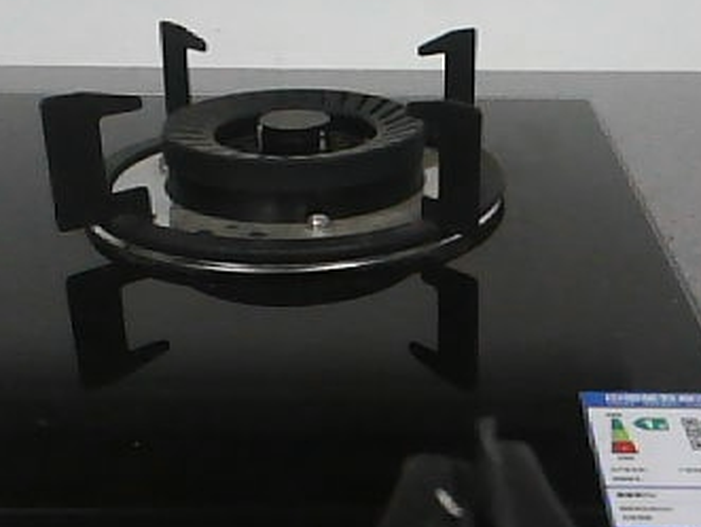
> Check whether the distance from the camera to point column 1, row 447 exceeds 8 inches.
Yes
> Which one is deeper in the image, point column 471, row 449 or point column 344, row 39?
Given point column 344, row 39 and point column 471, row 449, the farther one from the lens is point column 344, row 39.
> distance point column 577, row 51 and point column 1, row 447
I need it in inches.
A string stretched from point column 577, row 51 to point column 1, row 447 would measure 20.6 inches.
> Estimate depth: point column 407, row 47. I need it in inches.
Point column 407, row 47 lies at roughly 28.1 inches from the camera.
